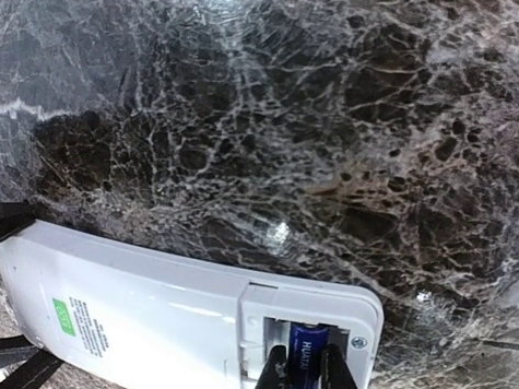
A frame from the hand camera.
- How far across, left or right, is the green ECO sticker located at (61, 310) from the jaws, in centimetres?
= left 8.2
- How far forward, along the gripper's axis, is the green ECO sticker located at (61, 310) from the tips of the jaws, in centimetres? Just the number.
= 0.9
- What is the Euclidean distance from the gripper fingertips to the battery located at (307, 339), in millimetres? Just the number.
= 13
